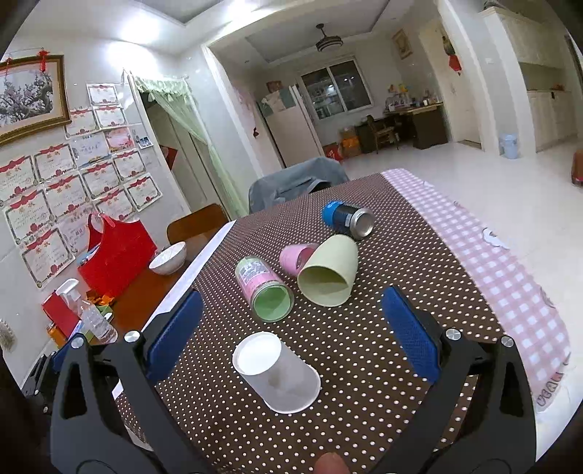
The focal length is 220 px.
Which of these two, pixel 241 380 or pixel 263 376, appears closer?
pixel 263 376

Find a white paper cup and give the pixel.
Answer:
(277, 372)

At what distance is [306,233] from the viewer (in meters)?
0.569

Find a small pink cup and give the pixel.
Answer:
(295, 257)

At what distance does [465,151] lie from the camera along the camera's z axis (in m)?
2.452

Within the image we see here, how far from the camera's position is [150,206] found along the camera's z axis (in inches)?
50.76

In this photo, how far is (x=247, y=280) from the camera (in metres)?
0.351

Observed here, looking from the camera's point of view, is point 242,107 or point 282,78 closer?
point 242,107

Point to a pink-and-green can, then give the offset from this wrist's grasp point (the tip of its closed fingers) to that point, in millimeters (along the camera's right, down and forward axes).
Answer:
(264,288), offset (-40, 52, 183)

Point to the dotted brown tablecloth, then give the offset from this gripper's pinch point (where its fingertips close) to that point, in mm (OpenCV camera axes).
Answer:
(383, 263), offset (151, 25, 223)

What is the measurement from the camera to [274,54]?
3.476 metres

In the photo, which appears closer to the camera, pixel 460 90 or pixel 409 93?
pixel 460 90

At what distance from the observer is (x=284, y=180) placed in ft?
3.608

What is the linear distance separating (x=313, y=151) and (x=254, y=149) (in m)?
1.560

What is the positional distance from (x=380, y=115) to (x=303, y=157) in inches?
87.89

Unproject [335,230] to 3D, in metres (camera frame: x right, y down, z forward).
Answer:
(0.101, 0.011, 0.516)

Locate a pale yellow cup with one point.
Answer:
(330, 272)

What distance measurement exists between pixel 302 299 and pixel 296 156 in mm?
3758

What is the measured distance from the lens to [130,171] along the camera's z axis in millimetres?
1167

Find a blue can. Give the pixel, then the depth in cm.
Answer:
[348,219], 42.5 cm

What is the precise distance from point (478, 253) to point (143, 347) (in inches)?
15.64

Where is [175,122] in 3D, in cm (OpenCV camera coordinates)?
(-132.1, -117.0, 211.2)

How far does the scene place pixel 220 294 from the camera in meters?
0.463
